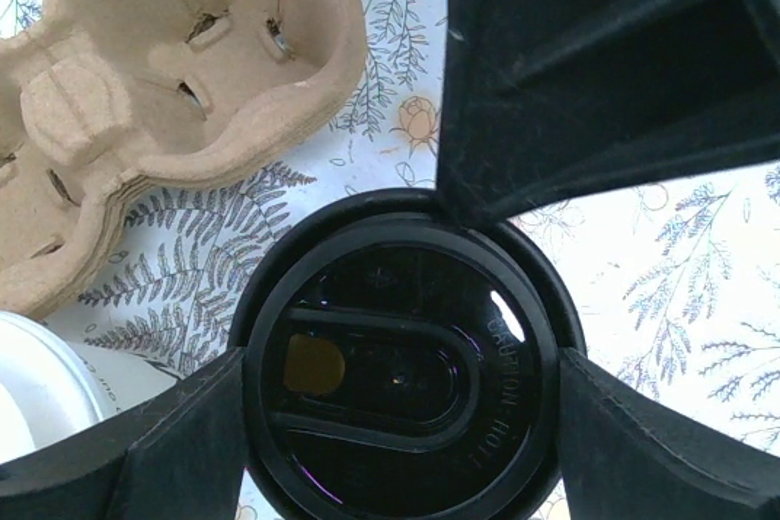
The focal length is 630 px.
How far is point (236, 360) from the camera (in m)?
0.13
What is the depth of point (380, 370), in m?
0.14
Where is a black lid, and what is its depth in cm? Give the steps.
Position in the image: (406, 315)
Edge pixels: (248, 350), (556, 405)
Size in pixels = √((556 - 248)² + (405 - 350)²) = 313 px
Physical size ≈ 6.9 cm
Depth = focal length · physical size / size in pixels = 630 · 6.9 / 313 = 13.9 cm
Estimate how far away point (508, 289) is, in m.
0.14
